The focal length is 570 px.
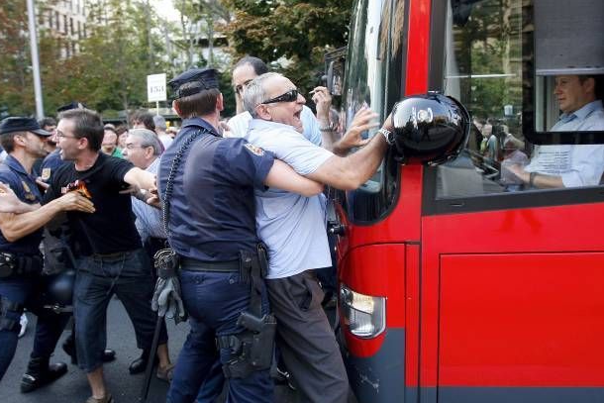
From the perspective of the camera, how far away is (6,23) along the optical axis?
17.5m

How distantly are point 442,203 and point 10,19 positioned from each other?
18.8 metres

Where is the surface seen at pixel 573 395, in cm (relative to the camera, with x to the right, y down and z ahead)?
(117, 83, 246)

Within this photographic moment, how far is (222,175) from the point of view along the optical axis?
2.48 metres

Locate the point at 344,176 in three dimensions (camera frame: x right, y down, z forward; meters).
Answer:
(0.17, -0.10, 2.35)

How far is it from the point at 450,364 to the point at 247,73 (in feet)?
8.24

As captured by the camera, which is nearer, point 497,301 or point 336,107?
point 497,301

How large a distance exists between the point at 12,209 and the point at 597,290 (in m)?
3.02

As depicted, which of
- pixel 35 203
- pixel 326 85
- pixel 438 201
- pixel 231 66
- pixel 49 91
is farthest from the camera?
pixel 49 91

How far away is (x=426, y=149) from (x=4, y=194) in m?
2.41

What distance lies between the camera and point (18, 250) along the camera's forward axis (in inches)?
135

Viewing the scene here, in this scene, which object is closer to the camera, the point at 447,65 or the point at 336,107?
the point at 447,65

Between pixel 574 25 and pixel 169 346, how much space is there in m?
3.91

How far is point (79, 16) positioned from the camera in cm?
5341

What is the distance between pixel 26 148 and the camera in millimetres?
3560

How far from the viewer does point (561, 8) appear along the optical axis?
2.41m

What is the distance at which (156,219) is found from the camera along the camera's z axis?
433cm

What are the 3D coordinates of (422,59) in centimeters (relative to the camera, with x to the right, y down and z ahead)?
(51, -60, 239)

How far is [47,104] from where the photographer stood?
68.7ft

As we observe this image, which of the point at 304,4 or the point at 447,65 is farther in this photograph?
the point at 304,4

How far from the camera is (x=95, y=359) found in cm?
361

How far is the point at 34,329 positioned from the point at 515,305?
4.57 metres

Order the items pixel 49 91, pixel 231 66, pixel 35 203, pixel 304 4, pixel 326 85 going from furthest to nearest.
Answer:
1. pixel 49 91
2. pixel 231 66
3. pixel 304 4
4. pixel 326 85
5. pixel 35 203
